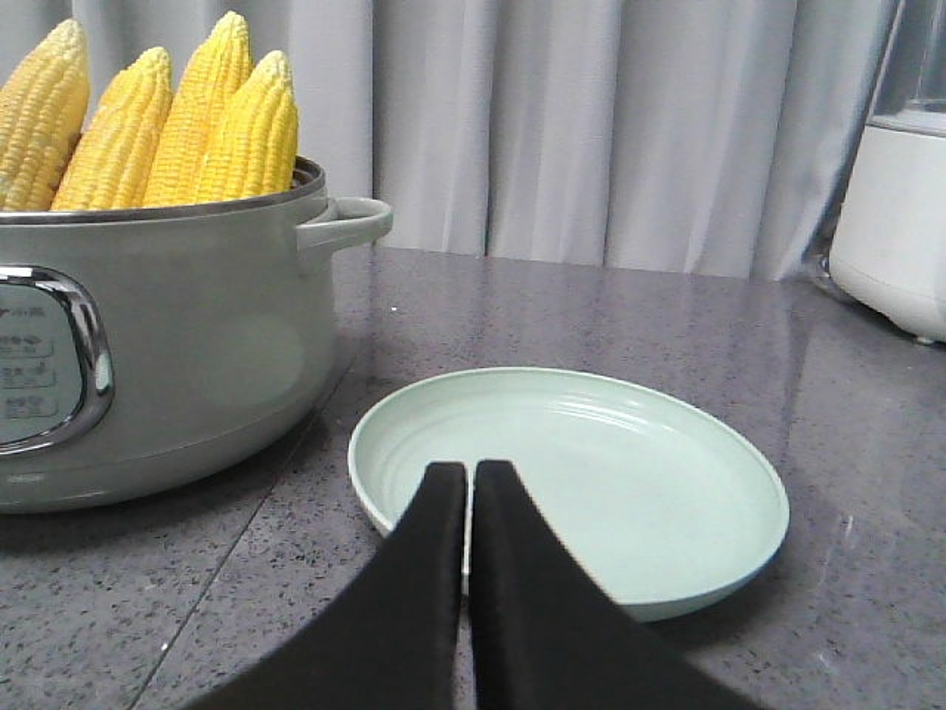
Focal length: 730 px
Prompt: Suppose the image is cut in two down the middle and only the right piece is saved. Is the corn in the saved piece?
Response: No.

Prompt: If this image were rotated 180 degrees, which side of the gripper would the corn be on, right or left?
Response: Right.

